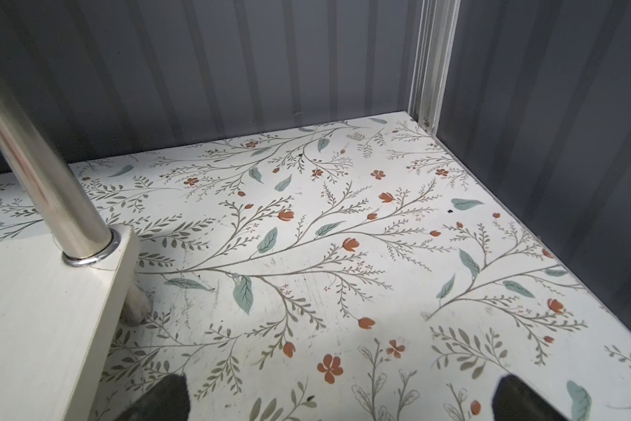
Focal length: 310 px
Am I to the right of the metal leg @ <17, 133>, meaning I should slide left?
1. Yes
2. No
1.
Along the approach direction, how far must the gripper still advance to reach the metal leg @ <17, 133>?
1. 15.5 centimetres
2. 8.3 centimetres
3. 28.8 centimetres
2.
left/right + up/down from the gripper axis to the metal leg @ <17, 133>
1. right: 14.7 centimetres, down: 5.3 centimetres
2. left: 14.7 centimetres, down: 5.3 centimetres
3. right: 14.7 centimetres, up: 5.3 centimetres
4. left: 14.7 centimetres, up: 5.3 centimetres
4.
